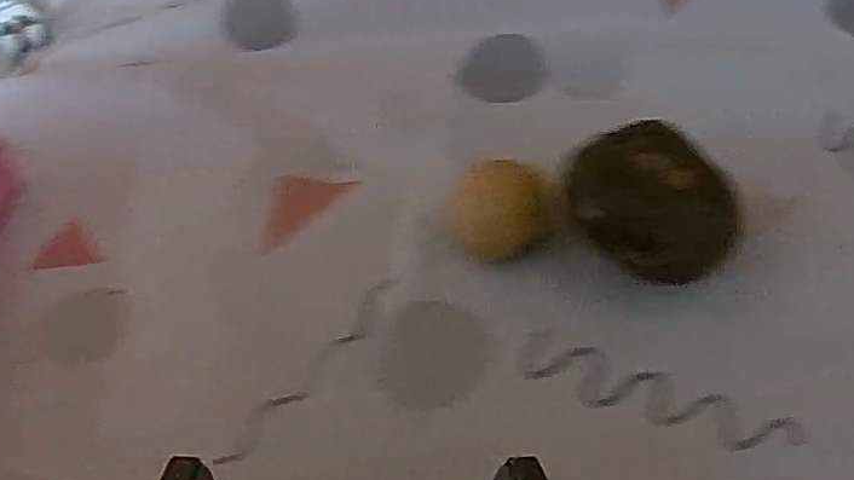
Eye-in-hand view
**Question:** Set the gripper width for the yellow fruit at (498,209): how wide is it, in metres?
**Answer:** 0.028 m

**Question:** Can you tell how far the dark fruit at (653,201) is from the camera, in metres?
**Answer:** 0.163 m

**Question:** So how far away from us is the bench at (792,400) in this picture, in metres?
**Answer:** 0.144 m

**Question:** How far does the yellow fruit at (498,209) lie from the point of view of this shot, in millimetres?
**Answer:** 183 mm

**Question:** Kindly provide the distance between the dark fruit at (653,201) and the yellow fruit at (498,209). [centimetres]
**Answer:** 3.9 cm

